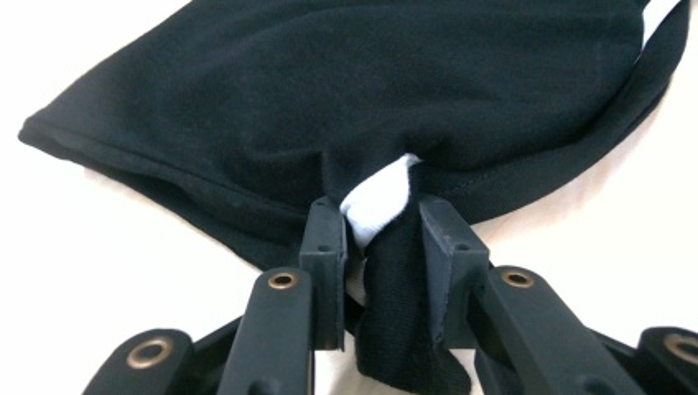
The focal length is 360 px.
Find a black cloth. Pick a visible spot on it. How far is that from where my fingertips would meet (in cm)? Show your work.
Where the fingertips would meet: at (379, 221), depth ≈ 11.4 cm
Black cloth: at (270, 96), depth ≈ 15.5 cm
Forward = object depth - fingertip depth = 15.5 - 11.4 = 4.1 cm
Right of the fingertips ≈ -4.4 cm
Down from the fingertips ≈ -5.1 cm
Straight-line distance = √(forward² + right² + down²) = √(4.1² + (-4.4)² + (-5.1)²) = 7.9 cm
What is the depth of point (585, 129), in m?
0.160
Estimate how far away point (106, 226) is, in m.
0.136
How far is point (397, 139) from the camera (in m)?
0.126
